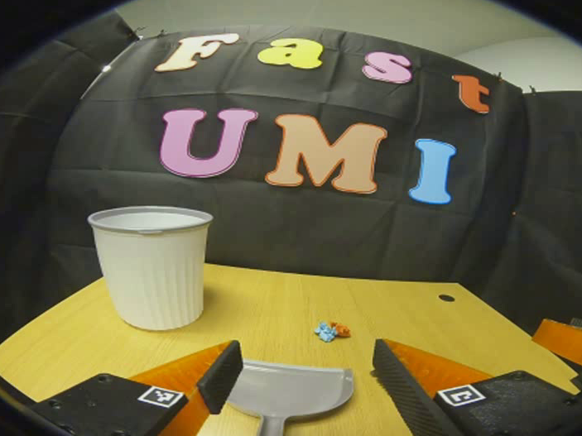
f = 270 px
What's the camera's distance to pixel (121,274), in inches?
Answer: 14.0
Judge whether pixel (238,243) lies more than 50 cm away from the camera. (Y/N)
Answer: Y.
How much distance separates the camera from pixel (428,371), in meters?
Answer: 0.087
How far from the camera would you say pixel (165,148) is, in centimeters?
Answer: 74.4
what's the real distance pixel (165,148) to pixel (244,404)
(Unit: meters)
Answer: 0.789
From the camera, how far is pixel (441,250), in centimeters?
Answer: 80.5
